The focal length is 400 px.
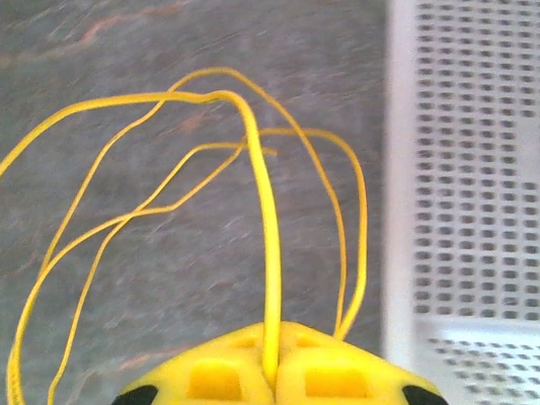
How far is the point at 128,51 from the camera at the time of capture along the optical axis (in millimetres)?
317

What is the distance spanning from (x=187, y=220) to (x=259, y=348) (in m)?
0.228

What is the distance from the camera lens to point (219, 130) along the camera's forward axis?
0.307 metres

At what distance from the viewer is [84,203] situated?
301 millimetres

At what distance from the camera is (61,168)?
305 millimetres

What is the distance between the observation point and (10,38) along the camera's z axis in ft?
1.052

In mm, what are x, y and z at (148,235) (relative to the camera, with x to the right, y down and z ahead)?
(-90, 24, 297)

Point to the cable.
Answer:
(272,238)

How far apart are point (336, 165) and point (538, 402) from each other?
0.611 feet

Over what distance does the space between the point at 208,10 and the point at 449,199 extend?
0.797 ft

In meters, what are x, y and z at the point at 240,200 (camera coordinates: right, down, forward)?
(-0.022, -0.001, 0.299)

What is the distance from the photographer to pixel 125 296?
0.955ft

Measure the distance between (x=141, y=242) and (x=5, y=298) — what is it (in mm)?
106

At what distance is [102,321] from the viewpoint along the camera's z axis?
11.38 inches

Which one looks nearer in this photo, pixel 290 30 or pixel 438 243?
pixel 438 243

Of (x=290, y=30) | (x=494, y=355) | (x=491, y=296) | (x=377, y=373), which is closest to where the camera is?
(x=377, y=373)

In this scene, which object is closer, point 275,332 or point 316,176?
point 275,332

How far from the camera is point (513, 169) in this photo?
0.292 metres
